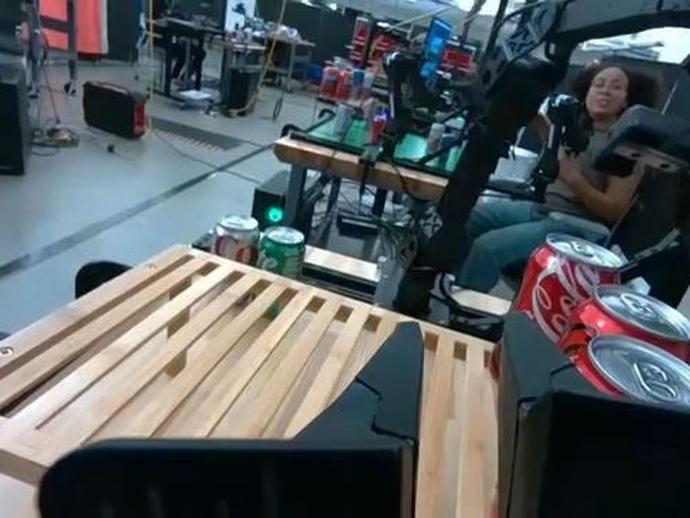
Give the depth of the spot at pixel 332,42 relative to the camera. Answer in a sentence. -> It's about 5.53 m away.
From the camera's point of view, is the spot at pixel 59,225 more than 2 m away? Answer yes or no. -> Yes
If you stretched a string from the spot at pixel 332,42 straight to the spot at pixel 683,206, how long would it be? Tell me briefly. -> Estimated: 5.82 m.
